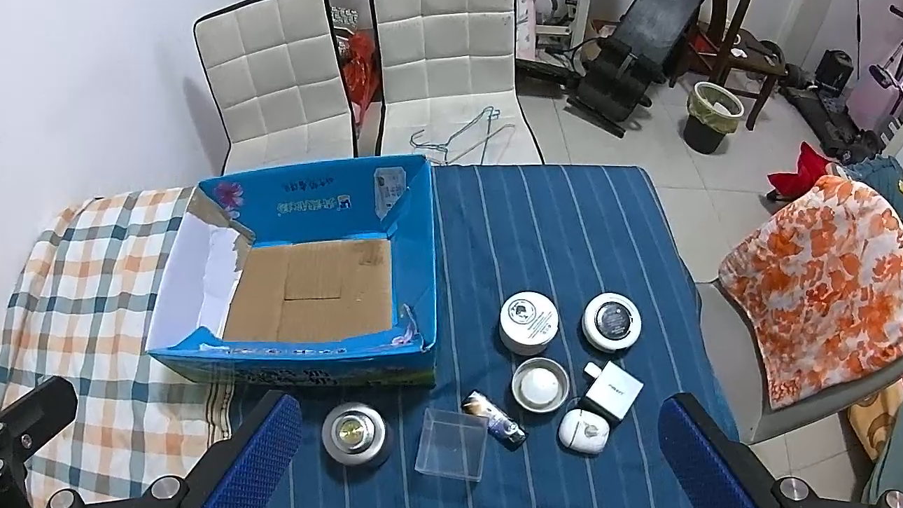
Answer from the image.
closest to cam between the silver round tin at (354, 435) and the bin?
The silver round tin.
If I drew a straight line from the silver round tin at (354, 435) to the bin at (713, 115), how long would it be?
177.4 centimeters.
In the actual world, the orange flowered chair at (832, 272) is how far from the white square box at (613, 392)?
53.6 centimeters.
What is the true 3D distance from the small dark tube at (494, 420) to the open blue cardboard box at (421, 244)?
20.6 centimeters.
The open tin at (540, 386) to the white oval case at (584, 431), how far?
7.0 centimeters.
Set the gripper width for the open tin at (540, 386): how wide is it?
6.4 centimeters.
